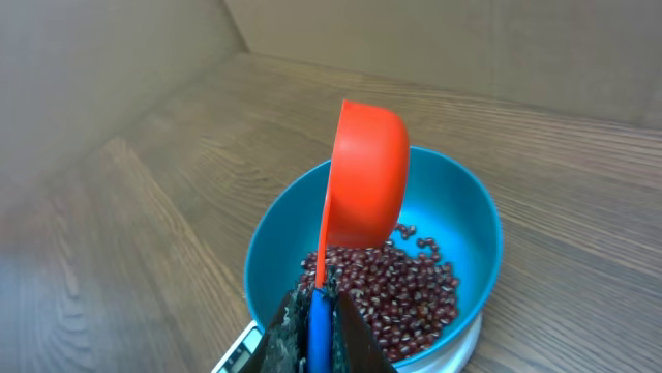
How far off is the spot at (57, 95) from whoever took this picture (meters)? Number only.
0.725
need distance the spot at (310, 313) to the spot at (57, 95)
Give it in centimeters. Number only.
90.2
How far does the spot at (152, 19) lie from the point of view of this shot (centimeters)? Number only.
76.3
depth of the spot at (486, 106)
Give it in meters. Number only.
0.421
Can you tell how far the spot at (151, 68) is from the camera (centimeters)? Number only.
81.3
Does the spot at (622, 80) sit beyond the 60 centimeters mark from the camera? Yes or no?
No.
